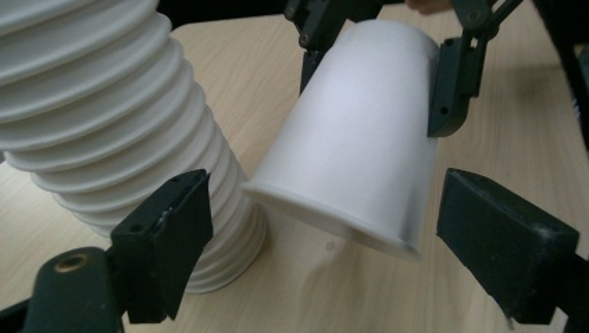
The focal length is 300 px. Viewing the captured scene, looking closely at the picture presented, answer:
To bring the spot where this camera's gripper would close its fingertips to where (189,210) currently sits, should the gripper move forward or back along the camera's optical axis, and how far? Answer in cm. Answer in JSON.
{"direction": "back", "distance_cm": 3.2}

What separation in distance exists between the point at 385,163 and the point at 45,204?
0.355 meters

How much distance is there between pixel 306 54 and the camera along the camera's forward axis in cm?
17.4

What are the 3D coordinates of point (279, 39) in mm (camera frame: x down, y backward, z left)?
(-189, -447, 22)

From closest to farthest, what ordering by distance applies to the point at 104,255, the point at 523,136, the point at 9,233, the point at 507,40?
the point at 104,255 → the point at 523,136 → the point at 9,233 → the point at 507,40

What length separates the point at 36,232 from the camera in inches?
11.19

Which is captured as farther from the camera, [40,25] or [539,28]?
[539,28]

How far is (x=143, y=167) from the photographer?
12.6 centimetres

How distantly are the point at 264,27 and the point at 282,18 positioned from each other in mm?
35

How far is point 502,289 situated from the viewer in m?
0.060

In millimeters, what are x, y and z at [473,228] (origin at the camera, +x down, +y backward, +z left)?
(14, -70, -42)

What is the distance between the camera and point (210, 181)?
16.2cm

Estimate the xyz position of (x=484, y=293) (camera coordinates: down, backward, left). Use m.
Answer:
(0.070, -0.165, -0.105)

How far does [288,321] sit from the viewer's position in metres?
0.179

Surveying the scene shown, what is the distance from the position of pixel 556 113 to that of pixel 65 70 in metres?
0.318

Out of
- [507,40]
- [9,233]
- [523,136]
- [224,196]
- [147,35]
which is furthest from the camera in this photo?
[507,40]

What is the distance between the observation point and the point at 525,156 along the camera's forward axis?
0.718 feet

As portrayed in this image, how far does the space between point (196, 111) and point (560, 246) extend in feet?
0.453

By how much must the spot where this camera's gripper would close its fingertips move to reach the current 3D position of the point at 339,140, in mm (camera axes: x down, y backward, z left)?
(-17, -1, -7)

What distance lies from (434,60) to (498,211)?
95 millimetres

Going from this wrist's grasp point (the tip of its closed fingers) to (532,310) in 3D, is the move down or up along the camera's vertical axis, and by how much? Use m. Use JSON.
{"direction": "down", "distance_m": 0.020}

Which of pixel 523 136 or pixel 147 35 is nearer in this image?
pixel 147 35

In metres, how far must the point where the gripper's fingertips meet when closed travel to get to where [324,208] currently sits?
0.011

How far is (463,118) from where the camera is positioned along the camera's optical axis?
12.8 cm

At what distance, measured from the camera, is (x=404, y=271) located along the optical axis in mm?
182

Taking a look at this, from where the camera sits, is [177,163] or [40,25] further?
[177,163]

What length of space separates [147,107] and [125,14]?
1.32 inches
